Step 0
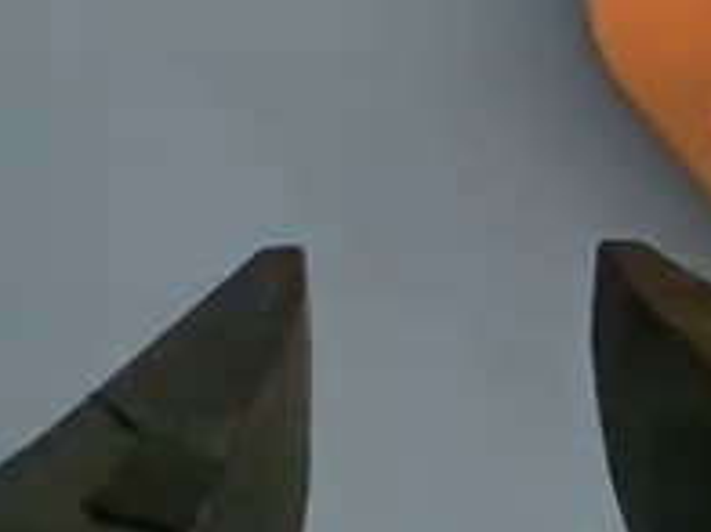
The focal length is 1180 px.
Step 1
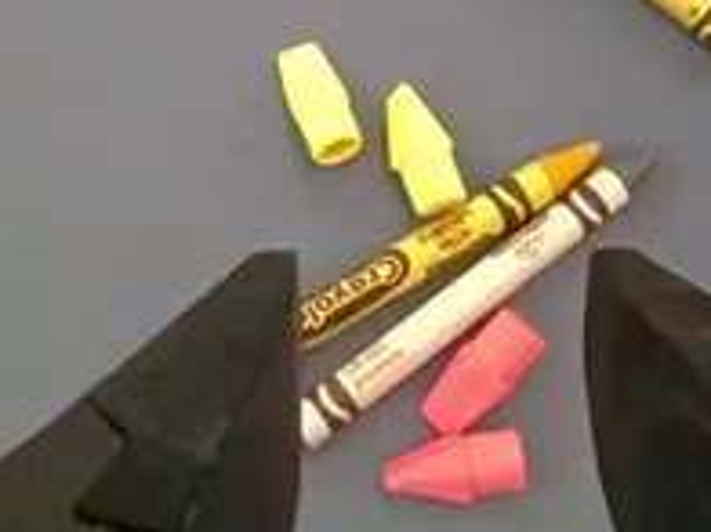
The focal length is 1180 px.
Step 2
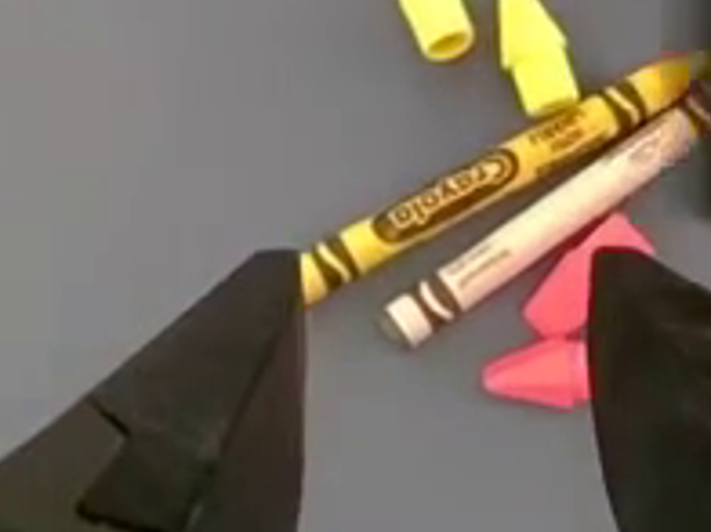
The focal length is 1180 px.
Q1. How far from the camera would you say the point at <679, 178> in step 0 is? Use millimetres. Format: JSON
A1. {"value_mm": 230}

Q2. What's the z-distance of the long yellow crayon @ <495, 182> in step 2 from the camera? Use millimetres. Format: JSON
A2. {"value_mm": 213}

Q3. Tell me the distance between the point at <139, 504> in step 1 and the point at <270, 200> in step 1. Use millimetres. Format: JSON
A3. {"value_mm": 165}

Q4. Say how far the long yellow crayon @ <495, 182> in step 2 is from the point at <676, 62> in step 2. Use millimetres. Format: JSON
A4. {"value_mm": 41}

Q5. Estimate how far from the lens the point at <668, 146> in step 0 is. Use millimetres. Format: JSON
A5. {"value_mm": 227}

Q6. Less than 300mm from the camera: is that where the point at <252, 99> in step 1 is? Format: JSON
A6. {"value": true}

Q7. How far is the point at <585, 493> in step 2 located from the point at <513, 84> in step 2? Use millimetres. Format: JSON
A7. {"value_mm": 75}

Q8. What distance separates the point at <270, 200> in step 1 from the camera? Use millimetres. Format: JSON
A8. {"value_mm": 228}

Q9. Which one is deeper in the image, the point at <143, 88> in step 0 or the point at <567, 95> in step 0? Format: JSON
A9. {"value": "point at <567, 95> in step 0"}

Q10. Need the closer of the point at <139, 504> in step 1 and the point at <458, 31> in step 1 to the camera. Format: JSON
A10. {"value": "point at <139, 504> in step 1"}

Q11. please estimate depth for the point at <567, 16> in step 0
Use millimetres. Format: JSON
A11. {"value_mm": 213}

